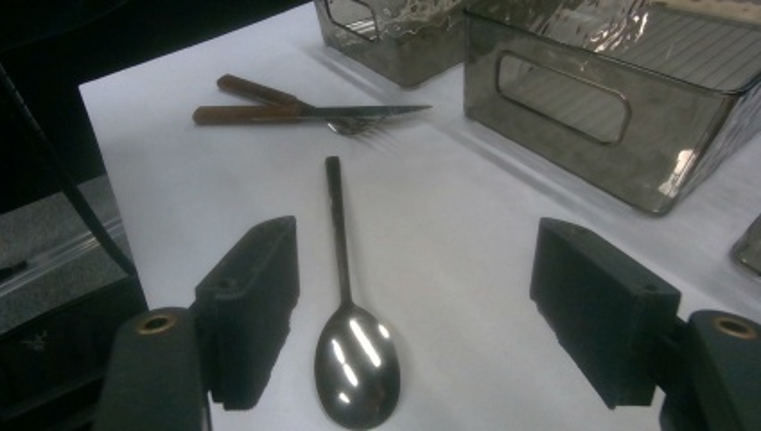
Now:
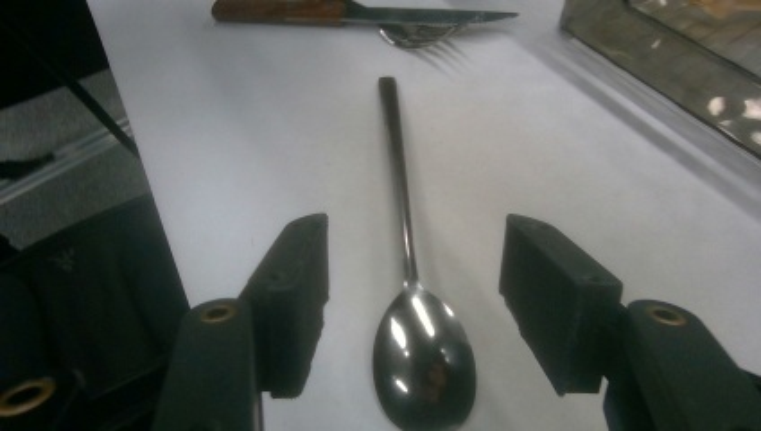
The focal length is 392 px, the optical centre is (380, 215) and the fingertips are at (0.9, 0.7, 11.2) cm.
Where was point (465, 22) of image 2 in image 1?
[392, 113]
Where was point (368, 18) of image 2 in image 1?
[318, 115]
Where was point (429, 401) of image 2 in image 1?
[372, 411]
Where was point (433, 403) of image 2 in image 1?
[375, 413]
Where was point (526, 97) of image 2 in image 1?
[441, 163]
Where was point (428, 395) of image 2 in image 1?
[370, 406]
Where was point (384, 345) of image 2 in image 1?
[325, 362]
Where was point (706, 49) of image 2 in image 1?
[556, 120]
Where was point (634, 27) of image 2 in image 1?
[511, 109]
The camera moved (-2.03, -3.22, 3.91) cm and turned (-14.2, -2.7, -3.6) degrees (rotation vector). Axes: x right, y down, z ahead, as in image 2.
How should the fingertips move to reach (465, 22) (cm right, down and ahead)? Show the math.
In image 1: (392, 113)
Lens distortion: small
With the camera's turn undone = (392, 113) rotated by (14.2, 2.7, 3.6) degrees = (423, 1)
Parallax in x = 423 - 465 = -42 px
Pixels from centre = 423 - 380 = 43 px
Depth = (focal length * move right - pixels from centre * move ahead) / parallax = (392 * (-2.03) - 43 * 3.91) / (-42) = (-795.76 - 168.13) / (-42) = -963.89 / (-42) = 22.9 cm
Right of the camera = (x - centre x) * depth / focal length = (465 - 380) * 22.9 / 392 = 5.0 cm
Down from the camera = (y - centre y) * depth / focal length = (22 - 215) * 22.9 / 392 = -11.3 cm
Offset = (right, down, depth) - fingertips = (5.0, -11.3, 22.9) - (0.9, 0.7, 11.2) = (4.1, -12.0, 11.7) cm
Would the fingertips close on that exact spot? no
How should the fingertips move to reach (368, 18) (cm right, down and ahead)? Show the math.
In image 1: (318, 115)
Lens distortion: small
With the camera's turn undone = (318, 115) rotated by (14.2, 2.7, 3.6) degrees = (342, 0)
Parallax in x = 342 - 368 = -26 px
Pixels from centre = 342 - 380 = -38 px
Depth = (focal length * move right - pixels from centre * move ahead) / parallax = (392 * (-2.03) - (-38) * 3.91) / (-26) = (-795.76 - (-148.58)) / (-26) = -647.18 / (-26) = 24.9 cm
Right of the camera = (x - centre x) * depth / focal length = (368 - 380) * 24.9 / 392 = -0.8 cm
Down from the camera = (y - centre y) * depth / focal length = (18 - 215) * 24.9 / 392 = -12.5 cm
Offset = (right, down, depth) - fingertips = (-0.8, -12.5, 24.9) - (0.9, 0.7, 11.2) = (-1.7, -13.2, 13.7) cm
Would the fingertips close on that exact spot? no
